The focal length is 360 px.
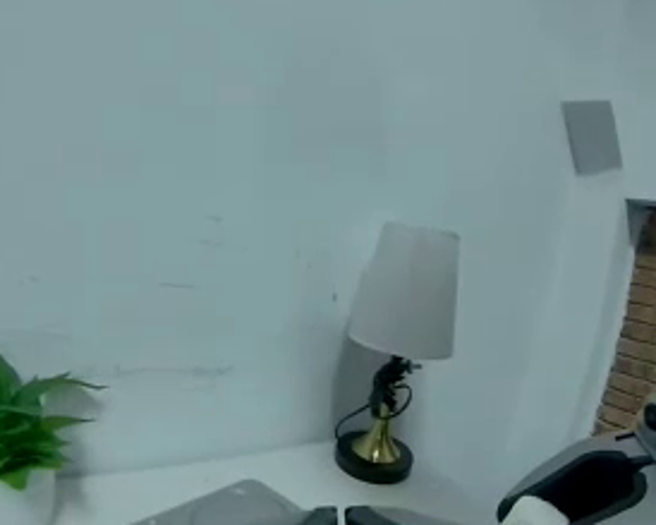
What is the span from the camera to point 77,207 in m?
0.378

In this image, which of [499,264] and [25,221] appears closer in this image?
[25,221]

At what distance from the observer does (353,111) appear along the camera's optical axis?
0.569m

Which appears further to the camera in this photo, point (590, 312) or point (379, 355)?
point (590, 312)

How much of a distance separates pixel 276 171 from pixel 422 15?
43.8cm

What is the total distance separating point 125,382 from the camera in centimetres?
41.4

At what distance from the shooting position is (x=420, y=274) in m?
0.475

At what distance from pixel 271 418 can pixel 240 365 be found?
11.0cm

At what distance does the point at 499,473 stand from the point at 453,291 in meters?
0.934

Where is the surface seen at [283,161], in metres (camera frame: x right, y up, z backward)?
(-0.062, 0.143, -0.516)

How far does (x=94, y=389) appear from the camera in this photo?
0.391 metres

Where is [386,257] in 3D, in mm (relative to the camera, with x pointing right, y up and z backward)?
(81, 8, -499)

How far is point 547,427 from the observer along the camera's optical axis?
3.165 feet

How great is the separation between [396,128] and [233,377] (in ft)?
1.602

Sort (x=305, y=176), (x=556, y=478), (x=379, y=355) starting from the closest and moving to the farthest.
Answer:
(x=556, y=478) → (x=305, y=176) → (x=379, y=355)

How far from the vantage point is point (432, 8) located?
642 millimetres

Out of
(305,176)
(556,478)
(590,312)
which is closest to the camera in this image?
(556,478)

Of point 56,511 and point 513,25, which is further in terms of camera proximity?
point 513,25

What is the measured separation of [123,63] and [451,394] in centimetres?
86.6

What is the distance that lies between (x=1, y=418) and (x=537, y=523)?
1.412 ft

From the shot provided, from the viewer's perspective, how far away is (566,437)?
917 millimetres

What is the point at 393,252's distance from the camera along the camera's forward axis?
0.492 meters

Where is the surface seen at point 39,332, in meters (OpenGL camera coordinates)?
(-0.340, -0.068, -0.356)
